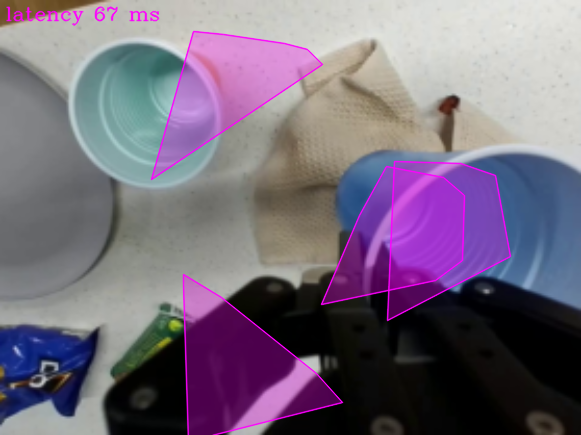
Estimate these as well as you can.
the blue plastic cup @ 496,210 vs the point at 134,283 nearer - the blue plastic cup @ 496,210
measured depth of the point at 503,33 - 368 millimetres
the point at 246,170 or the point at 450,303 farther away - the point at 246,170
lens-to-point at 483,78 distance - 384 millimetres
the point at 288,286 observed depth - 123 millimetres
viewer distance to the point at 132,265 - 460 millimetres
